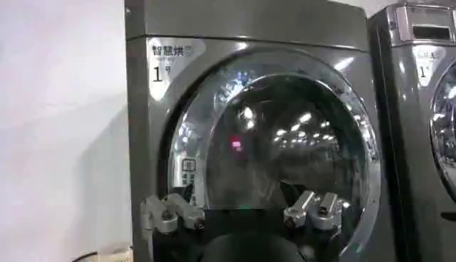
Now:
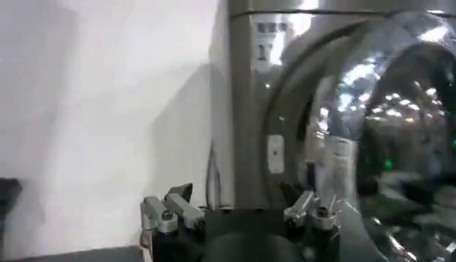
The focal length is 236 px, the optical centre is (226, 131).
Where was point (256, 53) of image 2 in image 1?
[152, 75]
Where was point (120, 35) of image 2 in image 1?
[43, 66]
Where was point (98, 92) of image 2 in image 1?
[12, 127]
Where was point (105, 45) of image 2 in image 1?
[23, 76]
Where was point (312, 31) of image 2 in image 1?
[208, 55]
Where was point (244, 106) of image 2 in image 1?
[140, 130]
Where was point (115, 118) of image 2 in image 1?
[33, 155]
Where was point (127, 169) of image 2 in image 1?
[45, 214]
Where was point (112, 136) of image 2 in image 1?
[27, 176]
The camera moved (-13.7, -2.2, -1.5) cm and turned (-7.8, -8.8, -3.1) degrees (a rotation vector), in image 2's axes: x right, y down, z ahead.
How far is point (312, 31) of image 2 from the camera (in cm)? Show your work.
Same point in image 1: (208, 55)
Lens distortion: small
Without the rotation = (208, 55) rotated by (7.8, 8.8, 3.1) degrees = (250, 18)
Disparity in x = 250 - 312 = -62 px
Pixels from centre = 250 - 226 = 24 px
Depth = (focal length · move right - pixels from centre · move ahead) / disparity = (236 · (-13.7) - 24 · (-1.5)) / (-62) = (-3233.2 - (-36)) / (-62) = -3197.2 / (-62) = 51.6 cm
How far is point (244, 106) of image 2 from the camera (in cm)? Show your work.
Same point in image 1: (140, 130)
Lens distortion: small
Without the rotation = (140, 130) rotated by (7.8, 8.8, 3.1) degrees = (180, 95)
Disparity in x = 180 - 244 = -64 px
Pixels from centre = 180 - 226 = -46 px
Depth = (focal length · move right - pixels from centre · move ahead) / disparity = (236 · (-13.7) - (-46) · (-1.5)) / (-64) = (-3233.2 - 69) / (-64) = -3302.2 / (-64) = 51.6 cm
